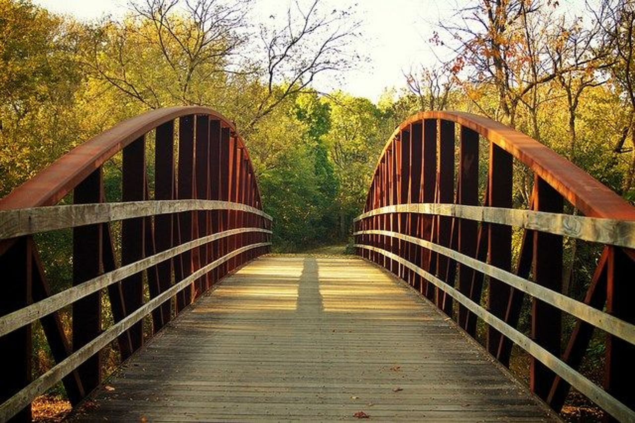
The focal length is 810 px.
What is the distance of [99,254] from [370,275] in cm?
820

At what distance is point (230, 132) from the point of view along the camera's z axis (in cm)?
1234

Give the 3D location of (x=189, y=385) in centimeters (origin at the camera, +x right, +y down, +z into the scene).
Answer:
(-81, 110, 511)

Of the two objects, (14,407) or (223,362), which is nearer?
(14,407)

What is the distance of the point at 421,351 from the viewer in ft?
20.4

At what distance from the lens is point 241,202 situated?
15477mm

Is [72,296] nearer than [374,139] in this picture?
Yes

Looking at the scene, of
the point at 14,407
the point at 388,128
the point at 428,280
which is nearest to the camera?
the point at 14,407

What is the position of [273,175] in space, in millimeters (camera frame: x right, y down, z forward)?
(-2428, -2016, 44750)

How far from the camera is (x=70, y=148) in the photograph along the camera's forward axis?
2766 cm

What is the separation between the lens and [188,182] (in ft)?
27.7

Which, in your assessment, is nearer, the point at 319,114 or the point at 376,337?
the point at 376,337

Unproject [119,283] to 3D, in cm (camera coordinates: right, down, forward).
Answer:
(-131, 48, 535)

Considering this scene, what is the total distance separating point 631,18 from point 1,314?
37.5 ft

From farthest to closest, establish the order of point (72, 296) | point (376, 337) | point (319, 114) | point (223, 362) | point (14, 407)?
1. point (319, 114)
2. point (376, 337)
3. point (223, 362)
4. point (72, 296)
5. point (14, 407)

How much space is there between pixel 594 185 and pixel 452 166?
4.51 metres

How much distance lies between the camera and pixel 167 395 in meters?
4.86

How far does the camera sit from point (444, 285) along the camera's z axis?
302 inches

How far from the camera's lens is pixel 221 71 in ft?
83.4

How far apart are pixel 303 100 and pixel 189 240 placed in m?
66.9

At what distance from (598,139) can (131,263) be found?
14.7 metres

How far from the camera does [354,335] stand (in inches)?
270

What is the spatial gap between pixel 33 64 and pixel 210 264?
20.6 m
